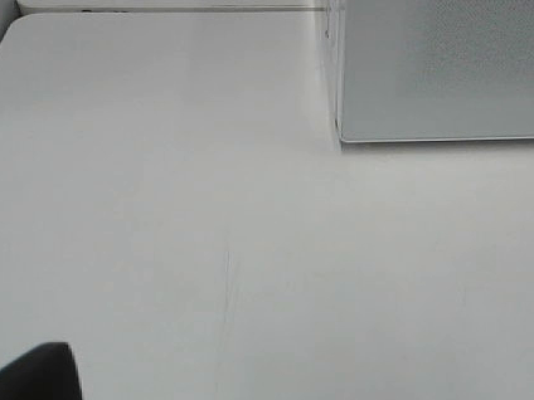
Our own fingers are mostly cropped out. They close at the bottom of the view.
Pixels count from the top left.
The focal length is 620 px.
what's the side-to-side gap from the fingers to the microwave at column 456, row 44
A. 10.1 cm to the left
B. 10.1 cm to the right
B.
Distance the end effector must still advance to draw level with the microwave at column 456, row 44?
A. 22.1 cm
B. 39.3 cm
B.
